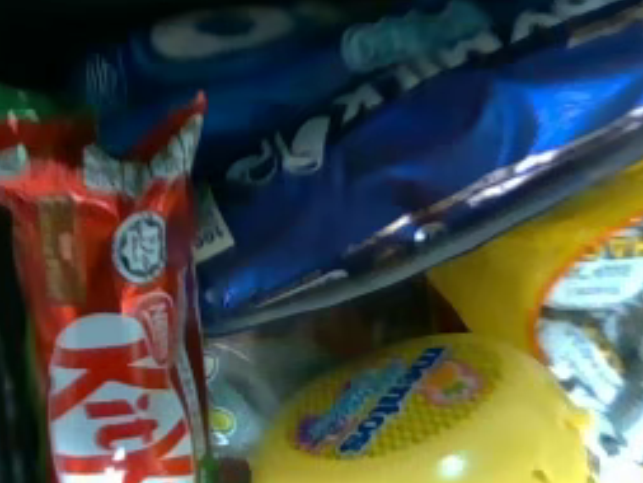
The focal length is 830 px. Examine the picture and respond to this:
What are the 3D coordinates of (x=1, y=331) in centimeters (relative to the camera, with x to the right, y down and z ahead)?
(-4.8, 1.4, 12.0)

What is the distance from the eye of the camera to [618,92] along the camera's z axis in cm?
14.8

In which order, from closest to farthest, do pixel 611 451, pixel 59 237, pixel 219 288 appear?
pixel 59 237 < pixel 219 288 < pixel 611 451

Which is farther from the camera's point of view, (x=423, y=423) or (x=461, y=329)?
(x=461, y=329)

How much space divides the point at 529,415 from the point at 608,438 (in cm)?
4.5

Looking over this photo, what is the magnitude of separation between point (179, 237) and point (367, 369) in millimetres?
47

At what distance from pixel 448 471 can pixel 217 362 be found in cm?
5.9

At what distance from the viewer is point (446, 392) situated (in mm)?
135

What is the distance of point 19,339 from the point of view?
0.124 metres

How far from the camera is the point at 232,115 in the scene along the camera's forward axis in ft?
0.499

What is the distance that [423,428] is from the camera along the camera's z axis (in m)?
0.127

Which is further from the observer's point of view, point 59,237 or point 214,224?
point 214,224

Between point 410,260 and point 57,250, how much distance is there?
0.210ft

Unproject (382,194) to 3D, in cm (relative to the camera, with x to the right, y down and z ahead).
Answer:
(1.0, -0.8, 14.7)

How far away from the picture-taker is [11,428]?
120 mm

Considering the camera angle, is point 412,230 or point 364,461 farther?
point 412,230

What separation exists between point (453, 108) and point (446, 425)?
2.22 inches

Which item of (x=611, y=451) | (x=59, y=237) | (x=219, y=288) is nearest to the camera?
(x=59, y=237)

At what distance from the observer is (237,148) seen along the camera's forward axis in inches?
6.02

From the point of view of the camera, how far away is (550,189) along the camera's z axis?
0.495 ft

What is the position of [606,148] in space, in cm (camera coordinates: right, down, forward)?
(5.0, -1.6, 15.0)

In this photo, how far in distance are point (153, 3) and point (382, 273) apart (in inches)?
2.65

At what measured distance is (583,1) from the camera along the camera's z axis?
15.8 cm
